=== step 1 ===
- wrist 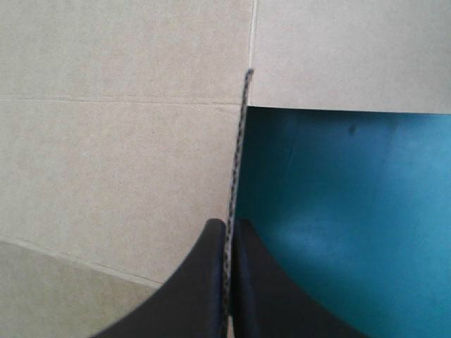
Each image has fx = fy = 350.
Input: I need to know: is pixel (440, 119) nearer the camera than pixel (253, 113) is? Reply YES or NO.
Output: YES.
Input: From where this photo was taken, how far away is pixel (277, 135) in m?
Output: 0.225 m.
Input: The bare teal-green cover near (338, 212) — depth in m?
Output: 0.214 m.
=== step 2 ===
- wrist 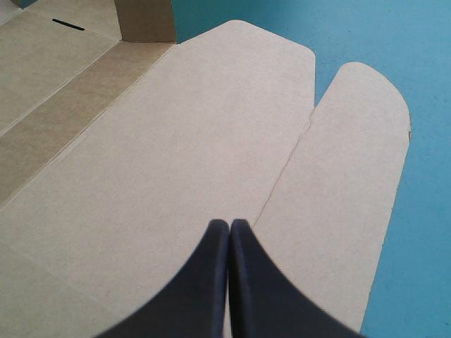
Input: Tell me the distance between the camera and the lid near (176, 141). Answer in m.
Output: 0.353 m.
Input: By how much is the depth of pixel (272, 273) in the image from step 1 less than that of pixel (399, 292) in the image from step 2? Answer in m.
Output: 0.179 m.
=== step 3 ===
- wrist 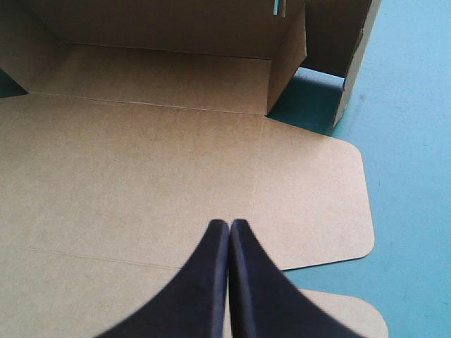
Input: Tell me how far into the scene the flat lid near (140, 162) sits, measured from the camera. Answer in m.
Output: 0.331 m.
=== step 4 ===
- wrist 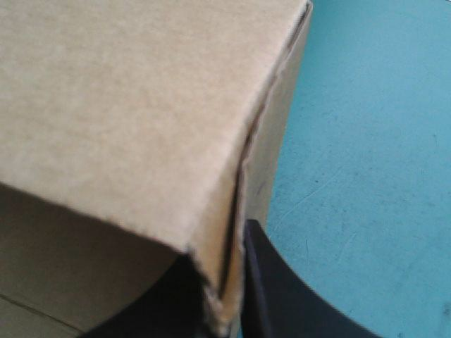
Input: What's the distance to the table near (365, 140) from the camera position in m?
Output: 0.308 m.
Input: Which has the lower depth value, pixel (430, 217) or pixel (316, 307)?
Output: Pixel (316, 307).
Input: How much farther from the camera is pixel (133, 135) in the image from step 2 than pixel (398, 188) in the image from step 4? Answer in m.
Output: 0.076 m.
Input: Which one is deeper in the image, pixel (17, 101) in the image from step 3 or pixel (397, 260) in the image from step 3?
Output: Pixel (17, 101) in the image from step 3.
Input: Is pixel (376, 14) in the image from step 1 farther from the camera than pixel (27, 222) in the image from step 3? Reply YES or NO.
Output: NO.
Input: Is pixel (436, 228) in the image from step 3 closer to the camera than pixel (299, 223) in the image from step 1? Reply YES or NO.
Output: NO.
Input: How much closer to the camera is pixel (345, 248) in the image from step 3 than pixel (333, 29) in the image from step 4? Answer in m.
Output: 0.115 m.
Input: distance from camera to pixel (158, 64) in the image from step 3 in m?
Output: 0.430 m.
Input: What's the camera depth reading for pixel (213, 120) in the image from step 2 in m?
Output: 0.373 m.
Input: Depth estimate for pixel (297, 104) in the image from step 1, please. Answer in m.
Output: 0.219 m.
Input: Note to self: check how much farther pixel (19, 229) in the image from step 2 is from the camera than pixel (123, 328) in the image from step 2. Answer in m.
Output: 0.230 m.
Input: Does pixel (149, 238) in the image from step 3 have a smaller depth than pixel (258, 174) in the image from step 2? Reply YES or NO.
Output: YES.
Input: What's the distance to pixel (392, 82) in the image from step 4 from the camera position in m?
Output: 0.346 m.
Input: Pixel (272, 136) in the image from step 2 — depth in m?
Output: 0.361 m.
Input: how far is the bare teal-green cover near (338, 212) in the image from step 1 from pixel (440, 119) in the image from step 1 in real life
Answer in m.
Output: 0.076 m.
